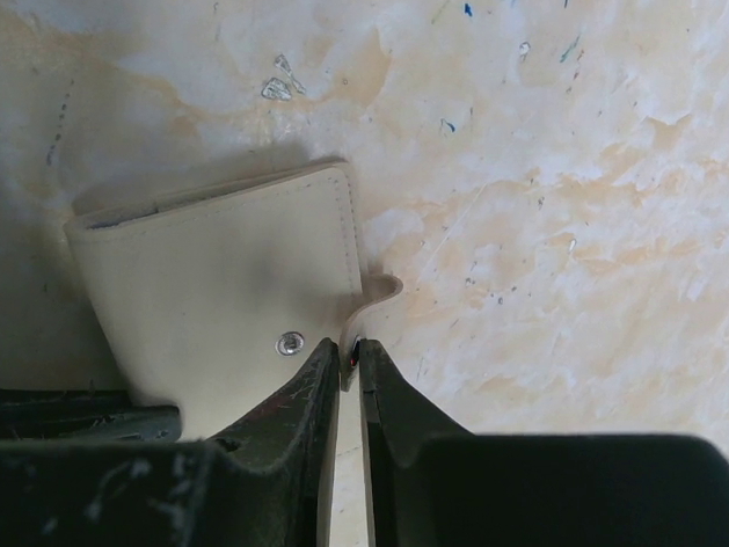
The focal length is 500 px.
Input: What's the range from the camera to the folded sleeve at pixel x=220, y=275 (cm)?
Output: 13.4 cm
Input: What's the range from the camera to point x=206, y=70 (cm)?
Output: 12.9 cm
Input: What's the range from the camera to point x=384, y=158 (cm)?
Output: 16.0 cm
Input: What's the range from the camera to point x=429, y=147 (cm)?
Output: 16.5 cm
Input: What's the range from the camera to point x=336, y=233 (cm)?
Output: 14.5 cm
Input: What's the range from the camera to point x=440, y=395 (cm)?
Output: 21.6 cm
